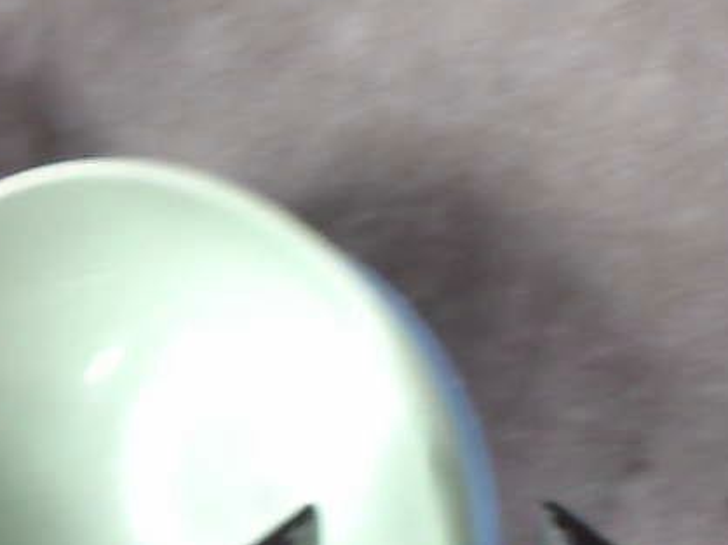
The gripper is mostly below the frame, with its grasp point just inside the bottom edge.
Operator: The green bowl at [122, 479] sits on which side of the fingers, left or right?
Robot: Left.
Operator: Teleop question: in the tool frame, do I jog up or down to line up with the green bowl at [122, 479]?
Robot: Down.
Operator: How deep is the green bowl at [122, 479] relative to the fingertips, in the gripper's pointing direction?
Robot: 62 millimetres.
